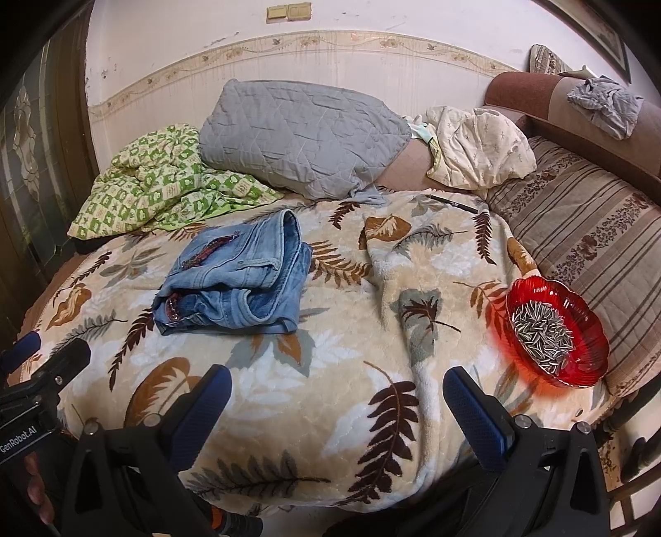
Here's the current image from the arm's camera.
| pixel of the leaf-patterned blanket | column 339, row 339 |
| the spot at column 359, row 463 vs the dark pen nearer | The spot at column 359, row 463 |
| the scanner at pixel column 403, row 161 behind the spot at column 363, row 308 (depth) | Not in this picture |
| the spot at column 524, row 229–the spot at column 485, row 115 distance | 38 centimeters |
